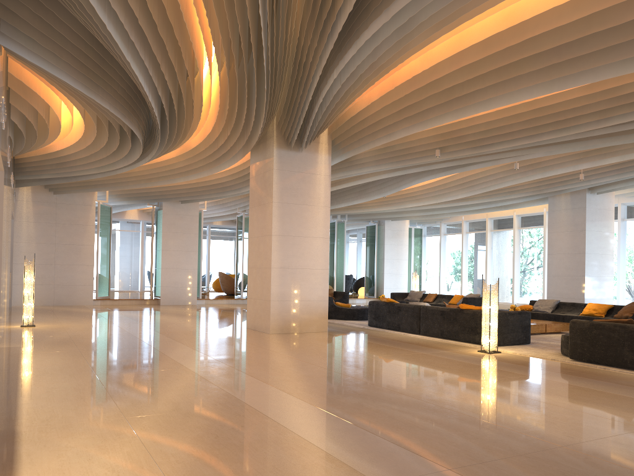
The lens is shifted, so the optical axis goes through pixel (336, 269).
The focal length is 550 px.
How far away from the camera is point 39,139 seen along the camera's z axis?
12.1m

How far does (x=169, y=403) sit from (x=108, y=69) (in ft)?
16.6

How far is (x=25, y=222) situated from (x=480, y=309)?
14.4 metres

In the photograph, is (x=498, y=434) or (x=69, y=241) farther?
(x=69, y=241)

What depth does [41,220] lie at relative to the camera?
17204mm

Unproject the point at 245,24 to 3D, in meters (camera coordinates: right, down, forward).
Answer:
(-1.09, -2.96, 6.64)

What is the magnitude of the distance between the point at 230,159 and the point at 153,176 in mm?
3637

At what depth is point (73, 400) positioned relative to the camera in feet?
15.7

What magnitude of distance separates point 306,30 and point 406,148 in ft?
16.9

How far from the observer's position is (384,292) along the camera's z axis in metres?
23.3

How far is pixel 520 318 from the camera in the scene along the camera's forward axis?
9269 millimetres

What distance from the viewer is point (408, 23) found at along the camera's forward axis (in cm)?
570

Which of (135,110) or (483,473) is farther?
(135,110)

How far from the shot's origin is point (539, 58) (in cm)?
660

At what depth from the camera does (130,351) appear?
7.80 metres

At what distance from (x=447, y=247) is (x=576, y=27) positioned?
59.2 ft

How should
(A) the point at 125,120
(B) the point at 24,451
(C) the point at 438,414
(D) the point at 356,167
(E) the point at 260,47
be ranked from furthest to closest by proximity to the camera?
(D) the point at 356,167 > (E) the point at 260,47 > (A) the point at 125,120 > (C) the point at 438,414 > (B) the point at 24,451

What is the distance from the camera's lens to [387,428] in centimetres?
409

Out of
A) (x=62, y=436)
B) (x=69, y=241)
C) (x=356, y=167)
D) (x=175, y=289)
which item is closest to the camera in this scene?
(x=62, y=436)

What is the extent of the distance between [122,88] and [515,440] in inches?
289

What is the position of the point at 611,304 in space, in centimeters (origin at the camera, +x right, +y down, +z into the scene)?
(778, 97, 1551)

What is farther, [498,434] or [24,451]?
[498,434]

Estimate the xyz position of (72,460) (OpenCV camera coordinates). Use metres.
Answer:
(-1.57, 1.13, 3.27)
